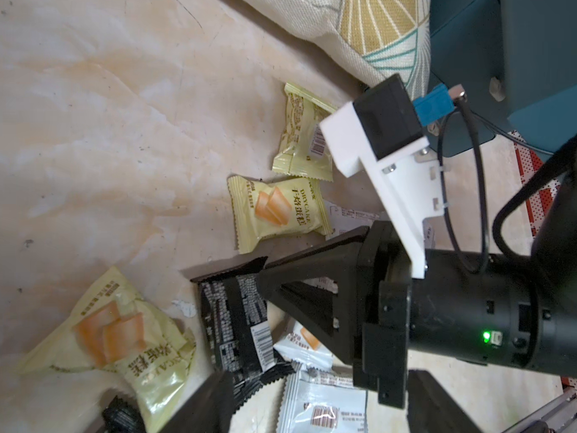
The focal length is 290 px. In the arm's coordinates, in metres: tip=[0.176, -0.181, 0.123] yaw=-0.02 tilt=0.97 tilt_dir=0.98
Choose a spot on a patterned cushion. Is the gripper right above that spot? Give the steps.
Patterned cushion: pixel (363, 15)
Where the gripper would land: (212, 355)
Error right in the picture ≈ 0.058 m
Error up in the picture ≈ 0.215 m
Picture right, in the arm's axes = (cos(yaw), sin(yaw)) = (cos(-0.02), sin(-0.02)) = (1.000, -0.020)
Picture up, in the arm's axes = (-sin(yaw), cos(yaw)) = (0.020, 1.000)
Move = error right · picture right + error up · picture up = 0.058 · (1.000, -0.020) + 0.215 · (0.020, 1.000) = (0.062, 0.214) m
Target = tip + move = (0.176, -0.181) + (0.062, 0.214) = (0.238, 0.033) m
Length of the move = √(0.062² + 0.214²) = 0.223 m
Lined up (within 0.02 m)? 0.223 ≥ 0.02, so no
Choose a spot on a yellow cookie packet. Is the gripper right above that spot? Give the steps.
Yellow cookie packet: pixel (303, 158)
Where the gripper would land: (212, 355)
Error right in the picture ≈ 0.058 m
Error up in the picture ≈ 0.141 m
Picture right, in the arm's axes = (cos(yaw), sin(yaw)) = (cos(-0.02), sin(-0.02)) = (1.000, -0.020)
Picture up, in the arm's axes = (-sin(yaw), cos(yaw)) = (0.020, 1.000)
Move = error right · picture right + error up · picture up = 0.058 · (1.000, -0.020) + 0.141 · (0.020, 1.000) = (0.061, 0.140) m
Target = tip + move = (0.176, -0.181) + (0.061, 0.140) = (0.237, -0.041) m
Length of the move = √(0.061² + 0.140²) = 0.153 m
Lined up (within 0.02 m)? 0.153 ≥ 0.02, so no
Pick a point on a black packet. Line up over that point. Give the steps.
Black packet: pixel (233, 304)
Where the gripper would land: (212, 355)
Error right in the picture ≈ 0.010 m
Error up in the picture ≈ 0.028 m
Picture right, in the arm's axes = (cos(yaw), sin(yaw)) = (cos(-0.02), sin(-0.02)) = (1.000, -0.020)
Picture up, in the arm's axes = (-sin(yaw), cos(yaw)) = (0.020, 1.000)
Move = error right · picture right + error up · picture up = 0.010 · (1.000, -0.020) + 0.028 · (0.020, 1.000) = (0.011, 0.028) m
Target = tip + move = (0.176, -0.181) + (0.011, 0.028) = (0.187, -0.153) m
Length of the move = √(0.011² + 0.028²) = 0.030 m
Already lined up (within 0.02 m)? 0.030 ≥ 0.02, so no
